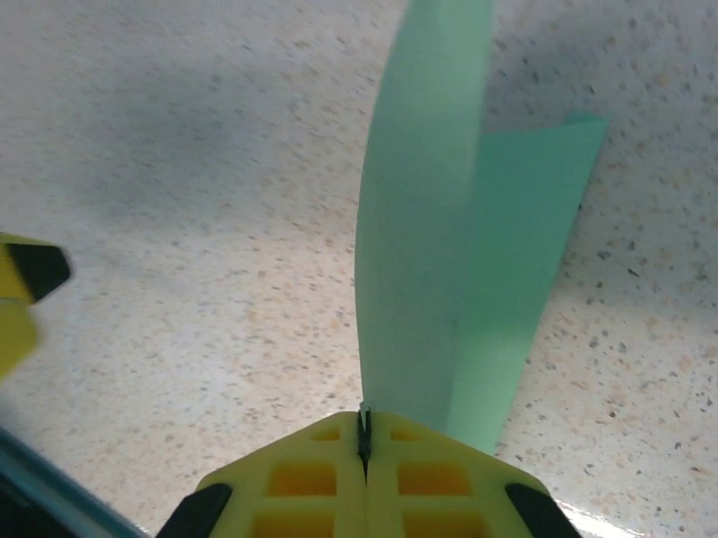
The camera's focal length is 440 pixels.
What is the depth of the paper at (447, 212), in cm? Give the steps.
True size ≈ 9.7 cm
Edge pixels: (361, 183), (561, 251)
Size in pixels = √((561 − 361)² + (251 − 183)²) = 211 px
Distance from the camera = focal length × true size / size in pixels = 440 × 9.7 / 211 = 20.2 cm
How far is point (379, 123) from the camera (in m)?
0.215
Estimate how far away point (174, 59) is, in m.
0.284
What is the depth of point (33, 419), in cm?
35.5
